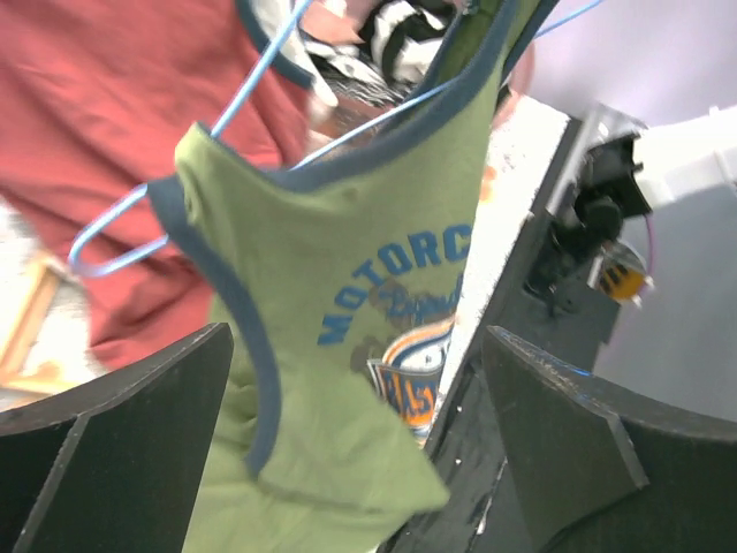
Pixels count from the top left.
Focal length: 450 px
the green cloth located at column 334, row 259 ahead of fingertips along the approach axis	4.8 inches
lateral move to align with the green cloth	0.6 inches left
